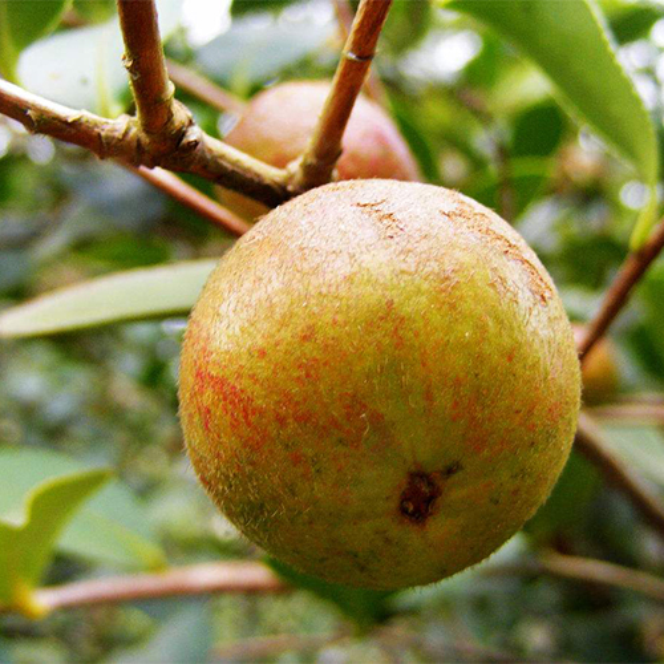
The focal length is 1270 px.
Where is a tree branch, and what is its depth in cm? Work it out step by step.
Position in the image: (162, 586)
Opposite edges: (35, 596), (284, 583)
Apparent span = √((284 - 35)² + (596 - 583)²) = 249 px
Actual span ≈ 3.9 cm
Distance from the camera = focal length × actual span / apparent span = 1270 × 3.9 / 249 = 19.9 cm
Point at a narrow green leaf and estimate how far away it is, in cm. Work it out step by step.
Position in the image: (53, 515)
Opposite edges: (20, 569), (85, 470)
Apparent span = √((85 - 20)² + (569 - 470)²) = 118 px
Actual span ≈ 1.5 cm
Distance from the camera = focal length × actual span / apparent span = 1270 × 1.5 / 118 = 16.1 cm
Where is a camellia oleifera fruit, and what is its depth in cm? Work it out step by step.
Position in the image: (380, 384)
Opposite edges: (360, 583), (400, 185)
Apparent span = √((400 - 360)² + (583 - 185)²) = 400 px
Actual span ≈ 3.4 cm
Distance from the camera = focal length × actual span / apparent span = 1270 × 3.4 / 400 = 10.8 cm
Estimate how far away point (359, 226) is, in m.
0.111
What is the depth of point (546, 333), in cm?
11.1
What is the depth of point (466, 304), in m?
0.109
